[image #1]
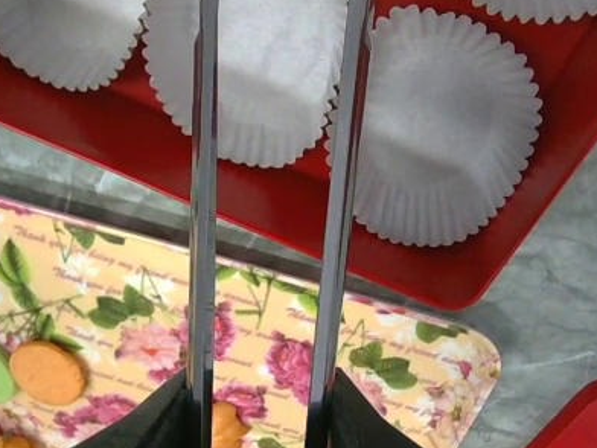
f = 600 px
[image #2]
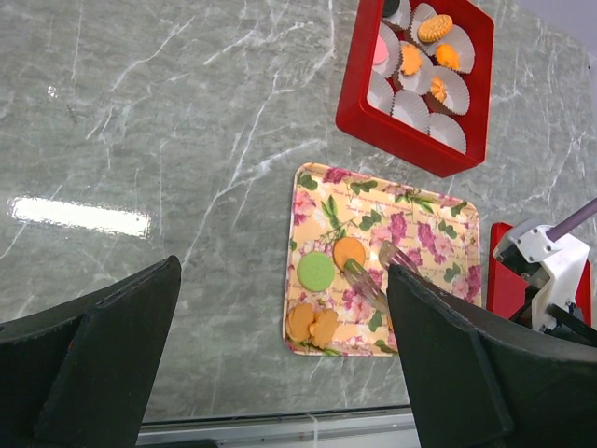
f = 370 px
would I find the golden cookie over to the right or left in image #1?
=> Left.
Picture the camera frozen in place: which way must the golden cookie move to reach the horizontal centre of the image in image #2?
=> Left.
